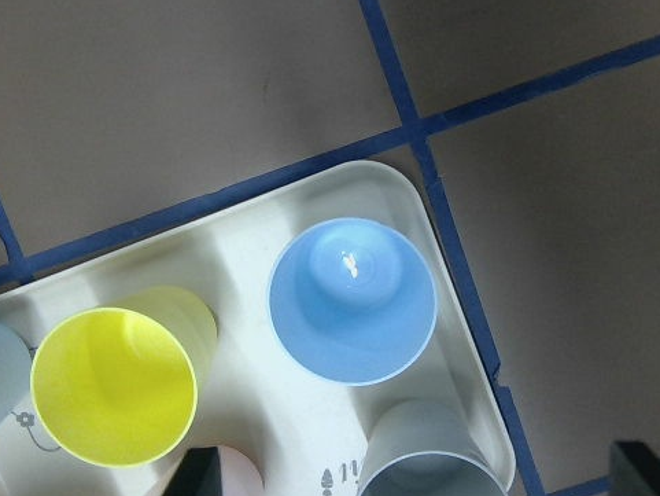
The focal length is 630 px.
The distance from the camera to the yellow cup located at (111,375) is 334 millimeters.
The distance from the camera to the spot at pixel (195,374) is 293 millimeters.
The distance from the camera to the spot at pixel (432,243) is 351 millimeters.
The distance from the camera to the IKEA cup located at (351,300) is 354 millimeters.
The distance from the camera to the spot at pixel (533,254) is 353 millimeters.
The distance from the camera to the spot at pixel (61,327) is 288 millimeters.
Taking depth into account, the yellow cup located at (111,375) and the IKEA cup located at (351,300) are 131 millimeters apart.
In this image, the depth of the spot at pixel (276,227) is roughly 355 millimeters.
